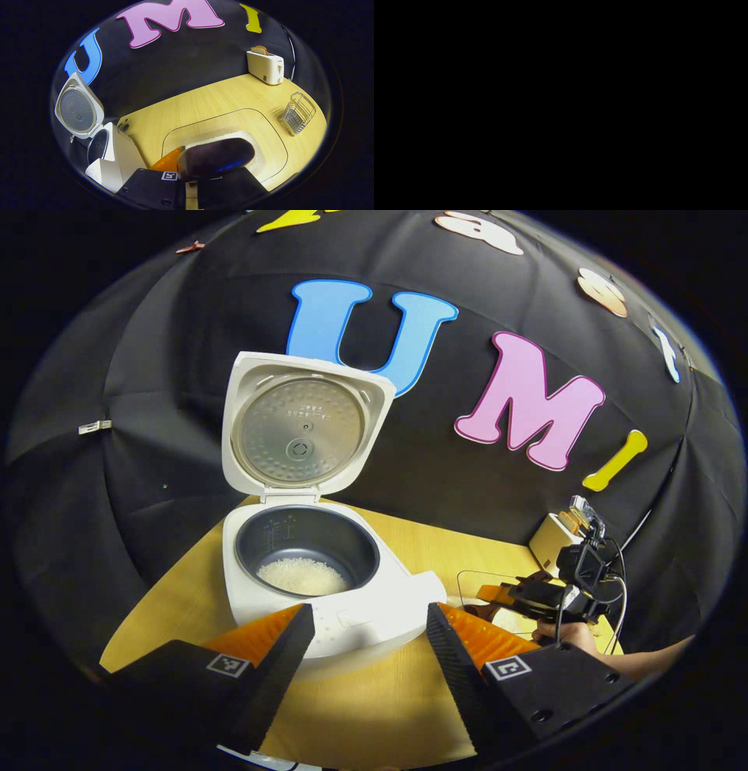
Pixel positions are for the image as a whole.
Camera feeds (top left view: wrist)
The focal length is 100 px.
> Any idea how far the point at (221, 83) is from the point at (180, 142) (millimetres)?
403 mm
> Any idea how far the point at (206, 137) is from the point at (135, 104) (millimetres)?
436 mm
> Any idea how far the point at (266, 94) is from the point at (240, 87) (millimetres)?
140 mm
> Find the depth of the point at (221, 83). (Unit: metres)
0.48 m
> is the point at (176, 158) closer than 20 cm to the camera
yes
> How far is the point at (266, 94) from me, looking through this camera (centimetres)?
30 cm
